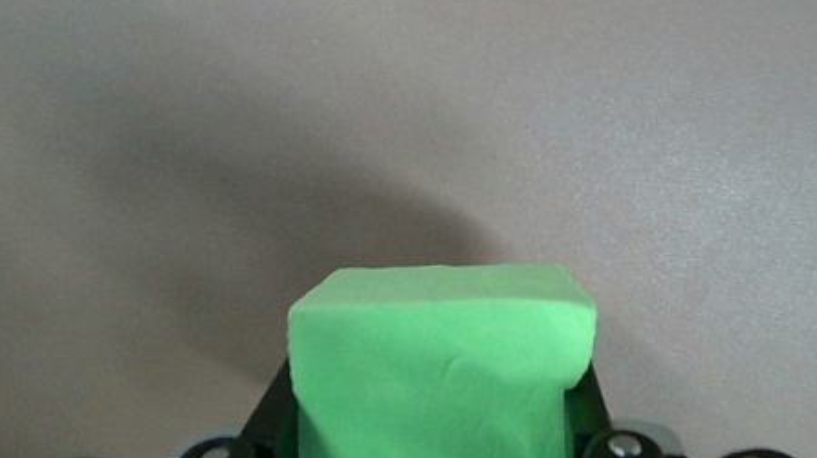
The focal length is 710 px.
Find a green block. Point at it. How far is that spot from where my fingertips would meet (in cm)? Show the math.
Where the fingertips would meet: at (439, 383), depth ≈ 16.4 cm
Green block: at (435, 370), depth ≈ 13.3 cm
Ahead = object depth - fingertip depth = 13.3 - 16.4 = -3.1 cm
Right of the fingertips ≈ 0.1 cm
Down from the fingertips ≈ -1.4 cm
Distance = √(ahead² + right² + down²) = √((-3.1)² + 0.1² + (-1.4)²) = 3.4 cm
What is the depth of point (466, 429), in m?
0.134
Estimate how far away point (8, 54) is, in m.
0.237
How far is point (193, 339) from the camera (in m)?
0.235
